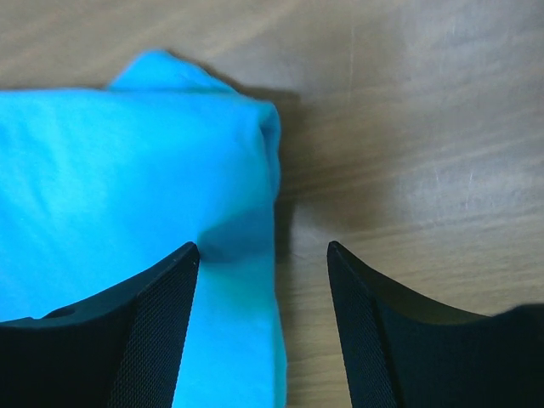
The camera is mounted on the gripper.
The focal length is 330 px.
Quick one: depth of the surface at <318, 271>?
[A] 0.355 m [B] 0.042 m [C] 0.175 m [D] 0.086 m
C
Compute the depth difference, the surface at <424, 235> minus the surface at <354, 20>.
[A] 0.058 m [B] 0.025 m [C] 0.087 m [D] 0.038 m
B
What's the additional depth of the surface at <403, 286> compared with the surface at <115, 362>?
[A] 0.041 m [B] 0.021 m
B
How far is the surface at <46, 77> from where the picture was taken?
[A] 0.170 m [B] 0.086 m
A
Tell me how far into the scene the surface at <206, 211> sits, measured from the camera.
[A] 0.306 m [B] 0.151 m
B
